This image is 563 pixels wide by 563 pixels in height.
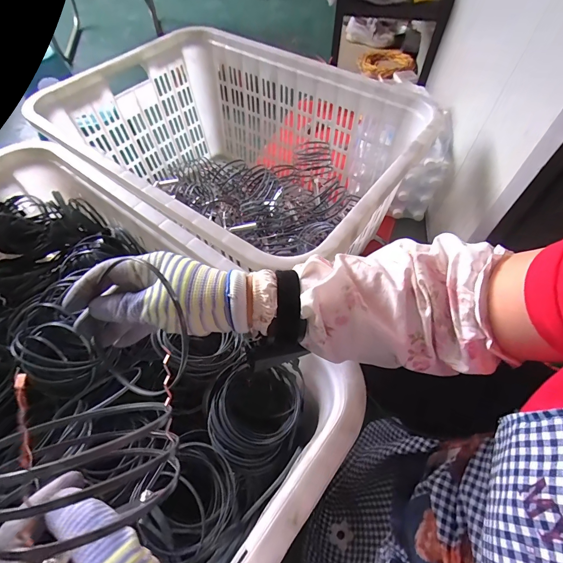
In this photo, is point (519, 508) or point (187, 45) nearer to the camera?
point (519, 508)

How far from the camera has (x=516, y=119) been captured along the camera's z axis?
2.946ft

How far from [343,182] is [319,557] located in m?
0.924

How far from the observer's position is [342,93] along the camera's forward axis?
793 mm

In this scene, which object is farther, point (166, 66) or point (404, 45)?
point (404, 45)

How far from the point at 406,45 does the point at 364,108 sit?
1.056m

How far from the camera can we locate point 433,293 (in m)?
0.282

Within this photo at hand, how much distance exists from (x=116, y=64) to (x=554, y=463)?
3.647 ft

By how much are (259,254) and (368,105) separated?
0.554 metres

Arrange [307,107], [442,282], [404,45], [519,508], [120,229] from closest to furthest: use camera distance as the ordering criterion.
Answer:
1. [519,508]
2. [442,282]
3. [120,229]
4. [307,107]
5. [404,45]

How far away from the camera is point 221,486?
0.418 m

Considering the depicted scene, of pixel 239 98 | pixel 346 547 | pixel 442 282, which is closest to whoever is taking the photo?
pixel 442 282

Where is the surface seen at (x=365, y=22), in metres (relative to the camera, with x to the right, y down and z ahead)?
(0.371, -1.147, 1.420)

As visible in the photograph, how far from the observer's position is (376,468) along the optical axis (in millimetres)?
462

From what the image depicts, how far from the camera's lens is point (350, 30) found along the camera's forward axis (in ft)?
5.068

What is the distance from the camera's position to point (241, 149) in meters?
1.148

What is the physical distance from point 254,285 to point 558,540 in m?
0.251

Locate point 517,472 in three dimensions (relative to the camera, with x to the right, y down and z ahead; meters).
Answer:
(0.159, 0.129, 0.216)

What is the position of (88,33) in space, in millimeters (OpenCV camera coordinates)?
(-1038, -1332, 1723)

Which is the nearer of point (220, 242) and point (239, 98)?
point (220, 242)

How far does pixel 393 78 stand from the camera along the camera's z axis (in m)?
1.416

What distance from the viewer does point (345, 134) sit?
871 millimetres

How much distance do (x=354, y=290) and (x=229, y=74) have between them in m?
0.954
